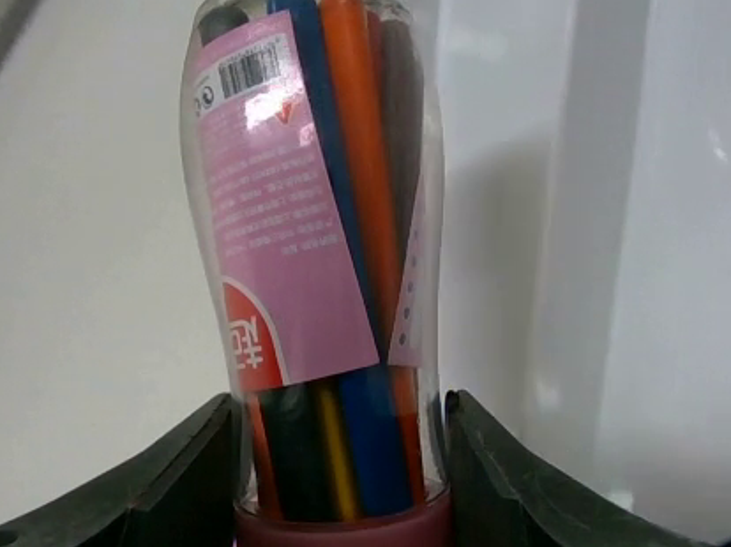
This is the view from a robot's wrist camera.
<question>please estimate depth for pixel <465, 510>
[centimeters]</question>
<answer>11 cm</answer>
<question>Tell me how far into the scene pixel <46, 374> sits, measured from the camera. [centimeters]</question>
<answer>47 cm</answer>
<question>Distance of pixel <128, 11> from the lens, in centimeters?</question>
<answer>38 cm</answer>
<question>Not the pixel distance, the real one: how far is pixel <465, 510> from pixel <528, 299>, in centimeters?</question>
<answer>10 cm</answer>
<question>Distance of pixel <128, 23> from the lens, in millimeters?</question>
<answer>378 mm</answer>
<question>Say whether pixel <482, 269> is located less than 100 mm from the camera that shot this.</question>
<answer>no</answer>
